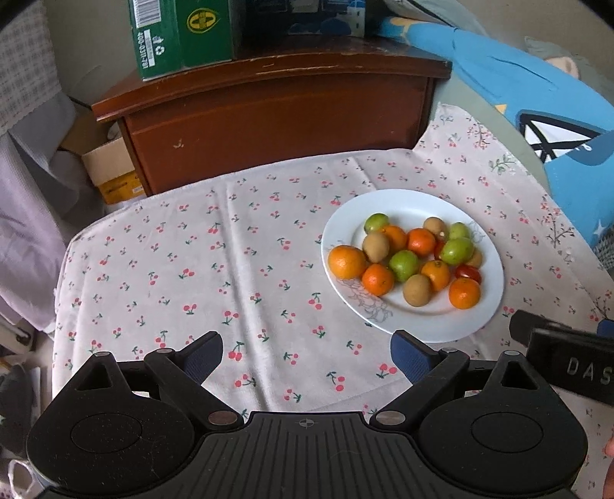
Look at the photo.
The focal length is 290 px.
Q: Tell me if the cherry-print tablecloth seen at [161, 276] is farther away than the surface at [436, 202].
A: no
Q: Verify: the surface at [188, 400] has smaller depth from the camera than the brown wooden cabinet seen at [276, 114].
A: yes
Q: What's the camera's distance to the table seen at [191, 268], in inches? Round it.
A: 11 in
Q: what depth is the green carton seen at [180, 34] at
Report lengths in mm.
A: 211 mm
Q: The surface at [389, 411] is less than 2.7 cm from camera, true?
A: no
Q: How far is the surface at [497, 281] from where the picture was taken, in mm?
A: 258 mm
